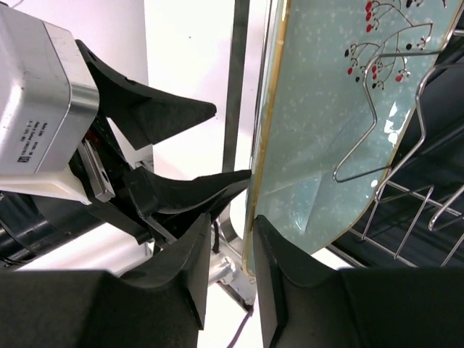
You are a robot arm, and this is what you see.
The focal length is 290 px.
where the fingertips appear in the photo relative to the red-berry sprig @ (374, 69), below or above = below
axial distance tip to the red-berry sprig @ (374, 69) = 2.9 in
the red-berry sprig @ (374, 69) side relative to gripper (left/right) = right
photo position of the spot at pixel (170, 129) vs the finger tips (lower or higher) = higher
